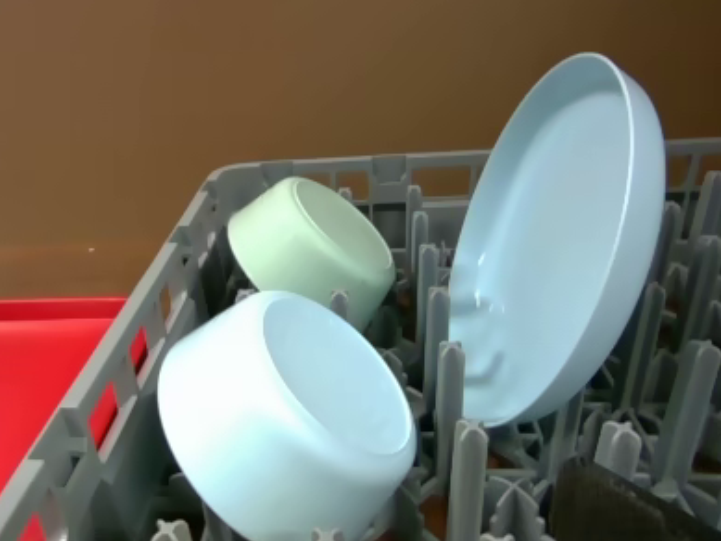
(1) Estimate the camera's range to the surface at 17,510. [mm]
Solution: 187 mm
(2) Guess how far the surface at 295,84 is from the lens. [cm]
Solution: 56 cm
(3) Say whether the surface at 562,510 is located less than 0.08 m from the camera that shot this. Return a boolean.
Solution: False
